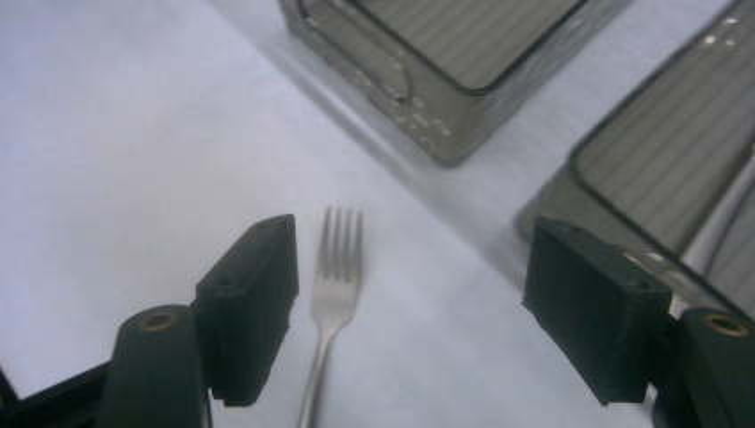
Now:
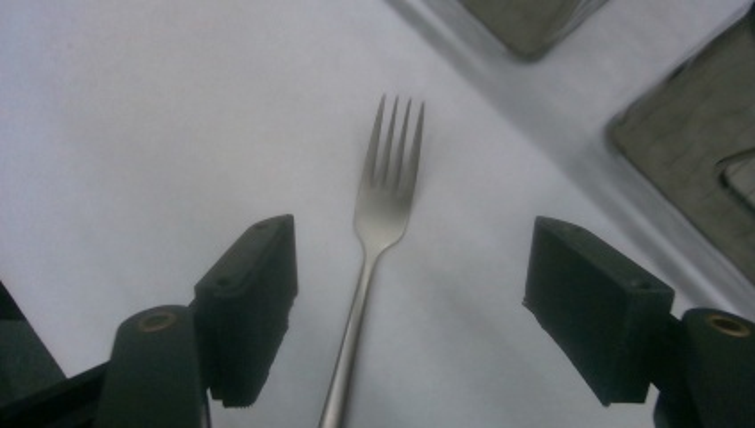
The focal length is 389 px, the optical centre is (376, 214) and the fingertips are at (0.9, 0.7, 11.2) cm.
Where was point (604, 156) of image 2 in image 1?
[515, 241]
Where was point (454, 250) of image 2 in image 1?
[396, 328]
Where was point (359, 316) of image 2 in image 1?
[316, 388]
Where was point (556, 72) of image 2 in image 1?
[473, 175]
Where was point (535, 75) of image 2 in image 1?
[456, 178]
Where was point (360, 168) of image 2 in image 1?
[315, 262]
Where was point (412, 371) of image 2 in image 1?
out of view
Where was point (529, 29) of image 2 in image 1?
[444, 147]
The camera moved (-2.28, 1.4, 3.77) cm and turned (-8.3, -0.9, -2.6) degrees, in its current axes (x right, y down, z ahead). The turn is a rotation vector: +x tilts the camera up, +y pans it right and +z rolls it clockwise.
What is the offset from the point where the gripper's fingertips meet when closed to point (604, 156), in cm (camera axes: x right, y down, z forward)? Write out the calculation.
Match in image 1: (515, 241)
Lens distortion: small
Without the rotation = (515, 241) rotated by (8.3, 0.9, 2.6) degrees = (522, 191)
Shift in x = 522 − 604 = -82 px
Pixels from centre = 522 − 376 = 146 px
Depth = (focal length × move right − pixels from centre × move ahead) / shift = (389 × (-2.28) − 146 × 3.77) / (-82) = (-886.92 − 550.42) / (-82) = -1437.34 / (-82) = 17.5 cm
Right of the camera = (x − centre x) × depth / focal length = (604 − 376) × 17.5 / 389 = 10.3 cm
Down from the camera = (y − centre y) × depth / focal length = (156 − 214) × 17.5 / 389 = -2.6 cm
From the fingertips = (right, down, depth) − fingertips = (10.3, -2.6, 17.5) − (0.9, 0.7, 11.2) = (9.4, -3.3, 6.3) cm
Between the fingers? no
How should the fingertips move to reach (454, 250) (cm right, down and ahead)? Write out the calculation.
Match in image 1: (396, 328)
Lens distortion: small
Without the rotation = (396, 328) rotated by (8.3, 0.9, 2.6) degrees = (398, 270)
Shift in x = 398 − 454 = -56 px
Pixels from centre = 398 − 376 = 22 px
Depth = (focal length × move right − pixels from centre × move ahead) / shift = (389 × (-2.28) − 22 × 3.77) / (-56) = (-886.92 − 82.94) / (-56) = -969.86 / (-56) = 17.3 cm
Right of the camera = (x − centre x) × depth / focal length = (454 − 376) × 17.3 / 389 = 3.5 cm
Down from the camera = (y − centre y) × depth / focal length = (250 − 214) × 17.3 / 389 = 1.6 cm
From the fingertips = (right, down, depth) − fingertips = (3.5, 1.6, 17.3) − (0.9, 0.7, 11.2) = (2.6, 0.9, 6.1) cm
Between the fingers? no
